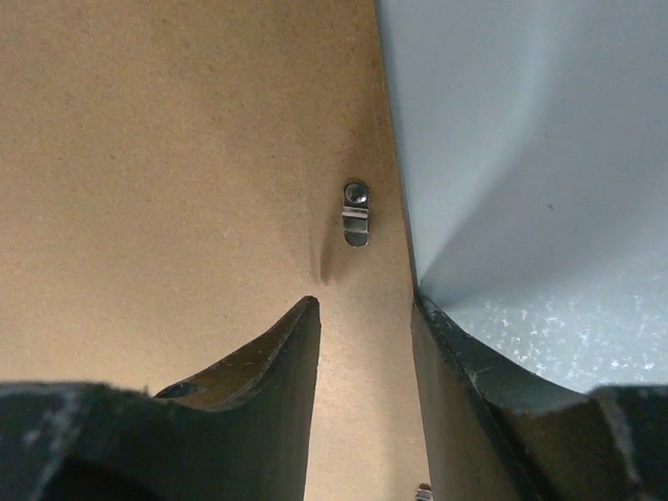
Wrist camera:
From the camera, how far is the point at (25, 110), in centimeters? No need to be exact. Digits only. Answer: 14
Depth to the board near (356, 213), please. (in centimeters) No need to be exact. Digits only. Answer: 13
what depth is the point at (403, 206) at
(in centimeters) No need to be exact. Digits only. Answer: 12
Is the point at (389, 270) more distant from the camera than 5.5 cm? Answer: yep
